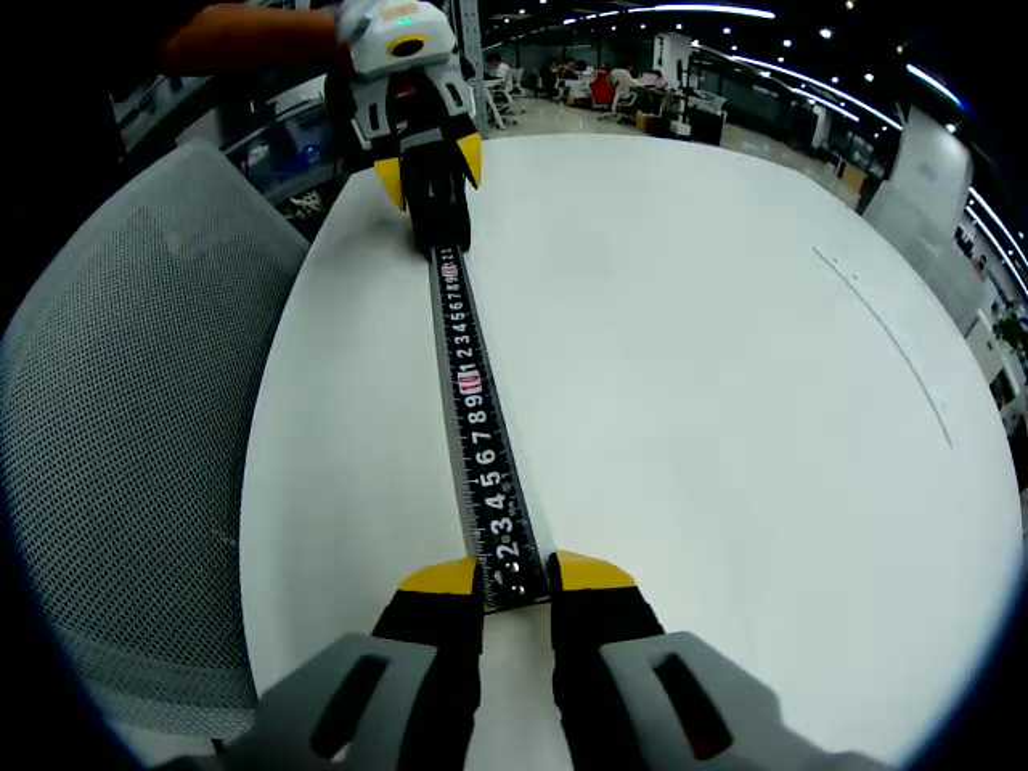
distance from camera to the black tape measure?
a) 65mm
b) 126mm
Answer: b)
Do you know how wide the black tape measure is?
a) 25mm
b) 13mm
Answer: a)
